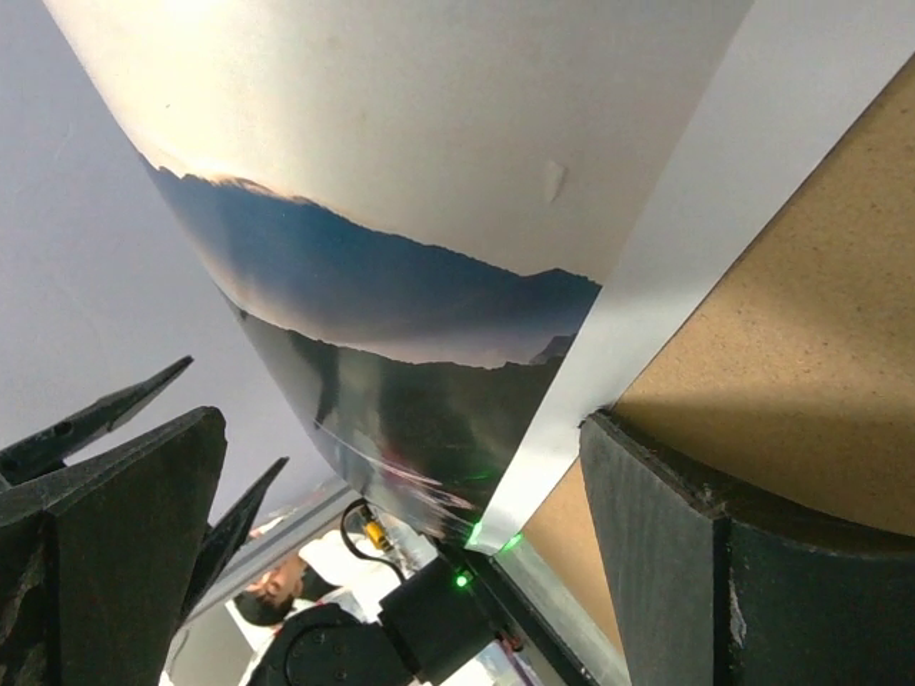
how far left-right is the brown backing board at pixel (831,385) relative to the hand
(in mm)
=> right 61 millimeters
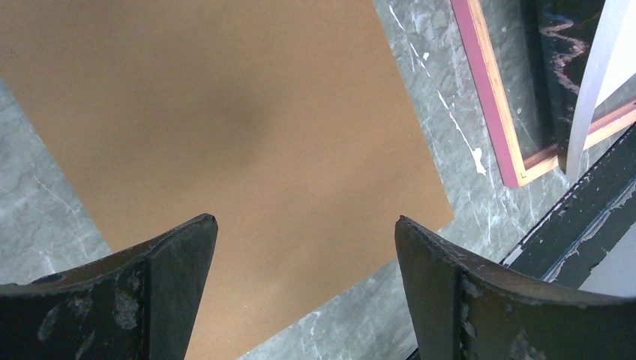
how far left-right is the brown backing board at pixel (221,108) relative to the hand
(in mm)
=> left 77 millimeters
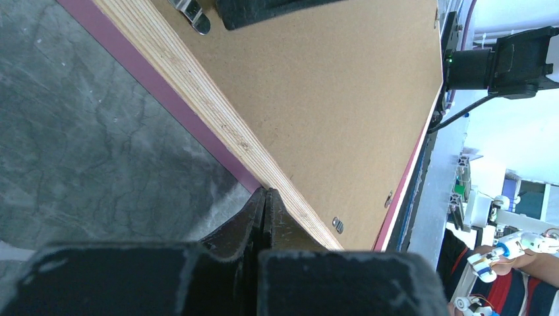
how far left-right is the board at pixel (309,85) relative to the hand
(in mm)
=> right 25 millimeters
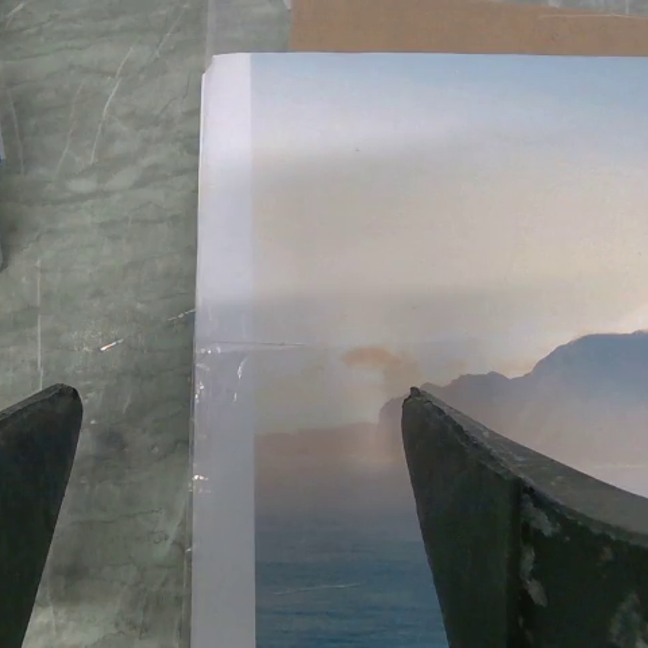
how far left-right is the plain brown backing board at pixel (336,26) relative to the hand
(in mm)
=> right 33 millimeters
